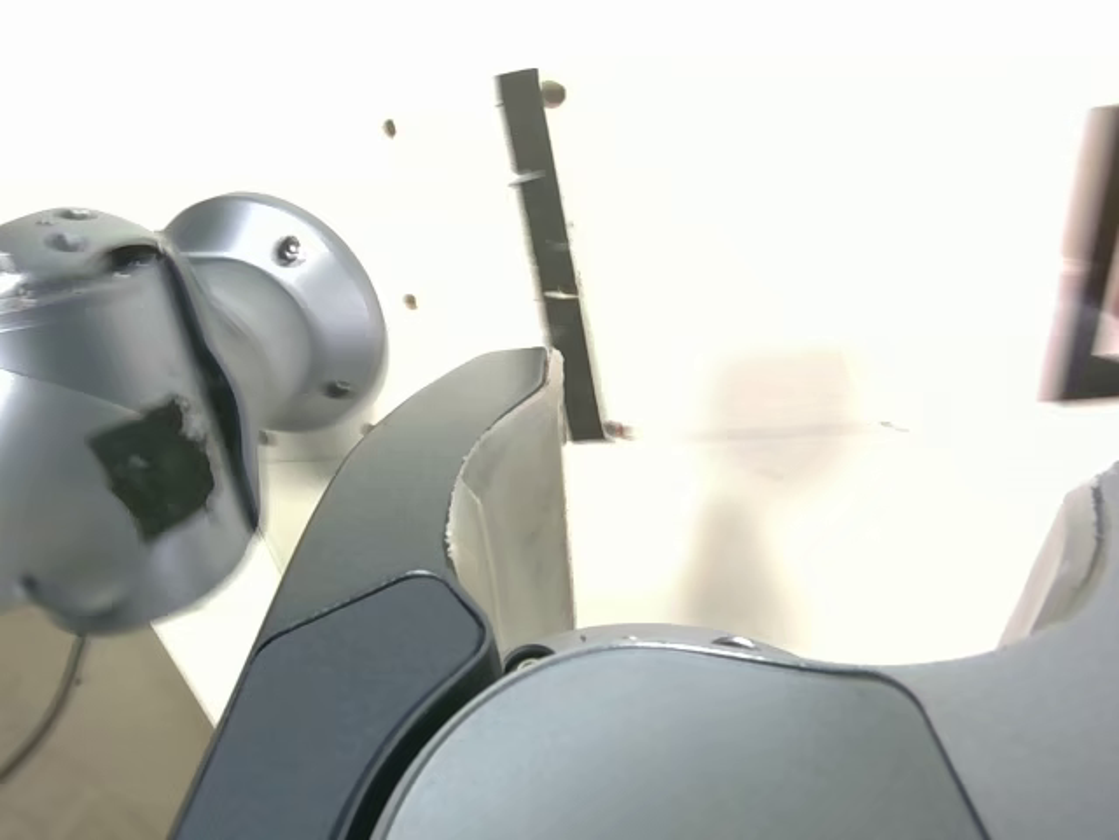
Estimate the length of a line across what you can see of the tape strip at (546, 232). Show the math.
Actual size ≈ 15.0 cm
Edges: (515, 73), (587, 442)
Apparent size = sqrt((587 - 515)^2 + (442 - 73)^2) = 376 px
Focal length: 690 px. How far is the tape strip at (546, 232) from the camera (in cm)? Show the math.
Depth = focal length * actual size / apparent size = 690 * 15.0 / 376 = 27.5 cm
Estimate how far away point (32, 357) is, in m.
0.169
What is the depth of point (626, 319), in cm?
27.4
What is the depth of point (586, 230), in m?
0.259
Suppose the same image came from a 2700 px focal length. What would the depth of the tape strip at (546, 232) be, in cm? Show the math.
Depth = focal length * actual size / apparent size = 2700 * 15.0 / 376 = 107.7 cm
